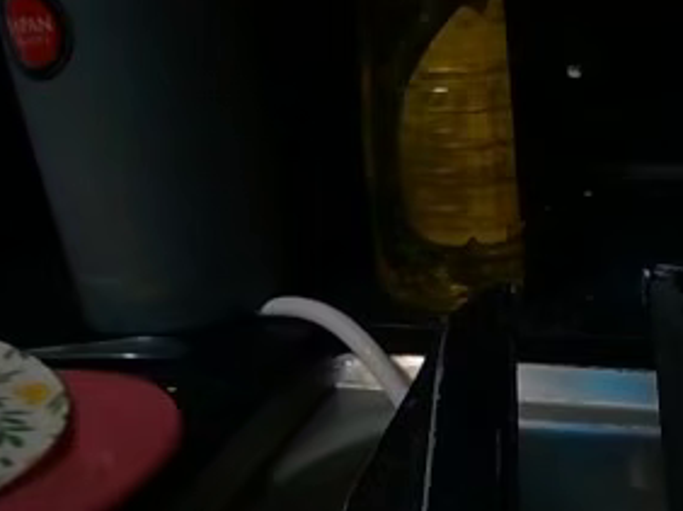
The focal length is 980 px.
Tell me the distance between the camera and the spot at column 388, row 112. 0.479 metres
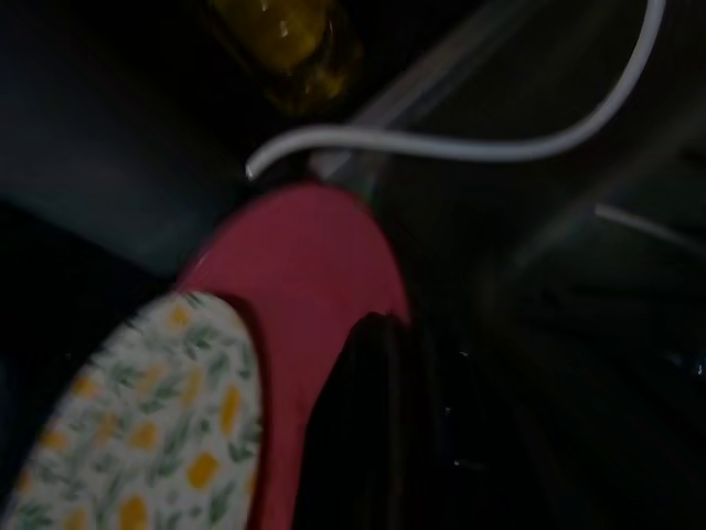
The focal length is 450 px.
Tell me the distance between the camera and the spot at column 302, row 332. 0.169 metres
